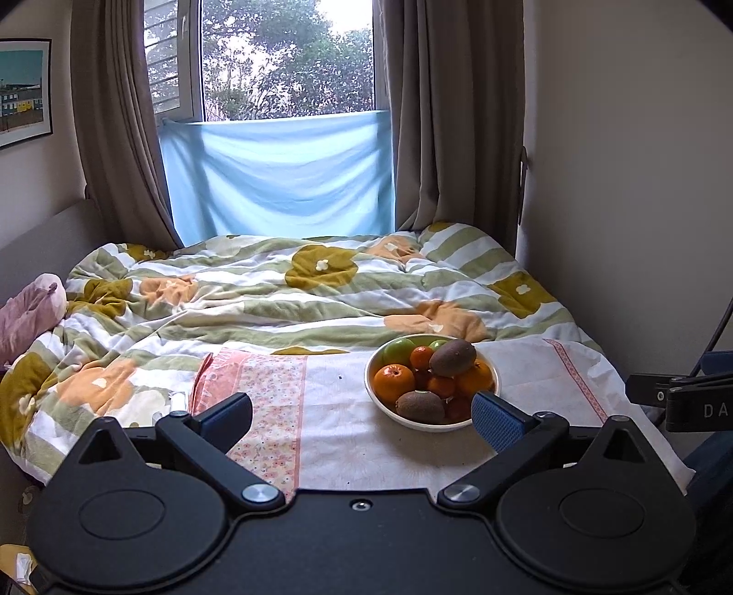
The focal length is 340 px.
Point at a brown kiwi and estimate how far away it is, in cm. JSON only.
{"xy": [452, 357], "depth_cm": 44.3}
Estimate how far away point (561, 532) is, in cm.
4.4
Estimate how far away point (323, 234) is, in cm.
169.1
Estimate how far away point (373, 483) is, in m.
0.377
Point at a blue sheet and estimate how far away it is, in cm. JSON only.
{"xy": [280, 179], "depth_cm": 156.2}
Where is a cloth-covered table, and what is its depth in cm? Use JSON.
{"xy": [348, 440], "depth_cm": 43.3}
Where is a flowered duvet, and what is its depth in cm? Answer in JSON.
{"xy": [284, 293], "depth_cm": 109.2}
